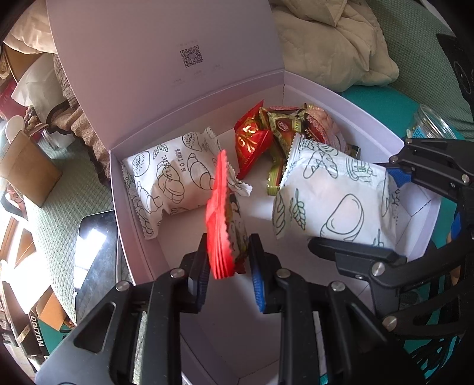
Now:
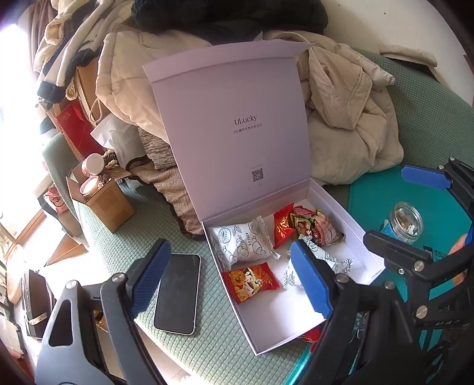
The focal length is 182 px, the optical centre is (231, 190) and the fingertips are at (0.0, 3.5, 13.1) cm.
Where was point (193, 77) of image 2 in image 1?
out of view
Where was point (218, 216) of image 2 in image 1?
[133, 137]
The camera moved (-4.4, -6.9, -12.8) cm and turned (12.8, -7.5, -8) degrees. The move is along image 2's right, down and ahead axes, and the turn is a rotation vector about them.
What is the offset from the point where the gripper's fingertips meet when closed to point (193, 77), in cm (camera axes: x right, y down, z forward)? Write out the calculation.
Match in image 1: out of view, so can't triangulate
Depth ~ 20.1 cm
Right of the camera ~ -5.0 cm
Down from the camera ~ -14.7 cm
Offset = (right, down, depth) - fingertips = (-5.0, -14.7, 20.1) - (0.0, 3.5, 13.1) = (-5.0, -18.2, 7.0) cm
Between the fingers? no
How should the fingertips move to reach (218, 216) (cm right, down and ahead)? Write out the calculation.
Match in image 1: (133, 137)
Lens distortion: too large to triangulate
Depth ~ 29.7 cm
Right of the camera ~ -2.1 cm
Down from the camera ~ 4.4 cm
Offset = (right, down, depth) - fingertips = (-2.1, 4.4, 29.7) - (0.0, 3.5, 13.1) = (-2.1, 0.9, 16.6) cm
Between the fingers? no
